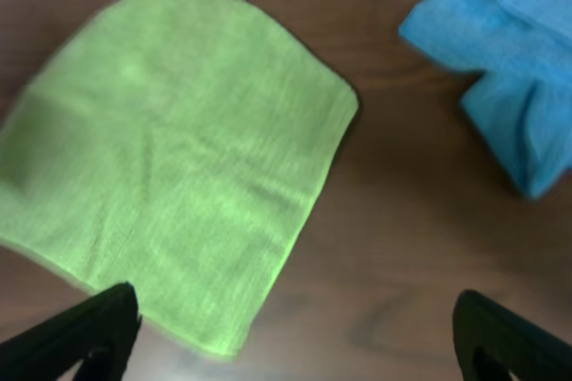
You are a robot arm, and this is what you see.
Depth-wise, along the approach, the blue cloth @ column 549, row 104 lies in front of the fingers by 0.21 m.
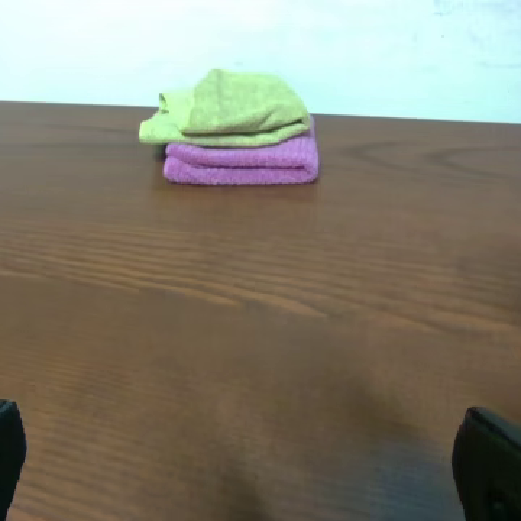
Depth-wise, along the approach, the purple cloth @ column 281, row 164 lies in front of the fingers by 0.37 m.
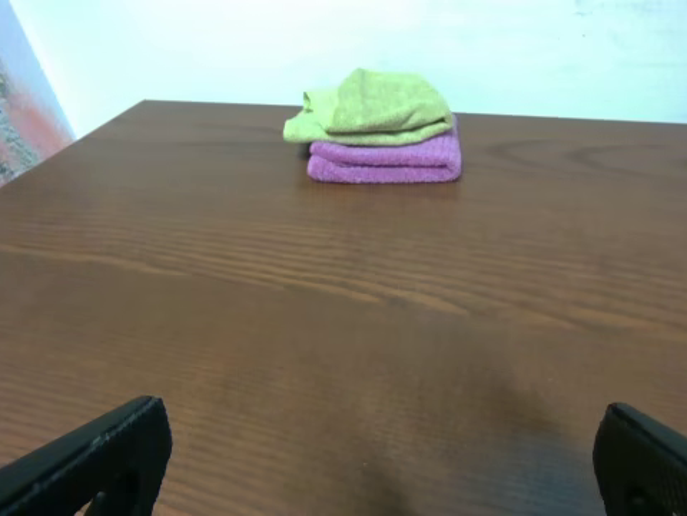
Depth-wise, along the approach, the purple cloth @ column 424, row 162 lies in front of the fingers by 0.37 m.
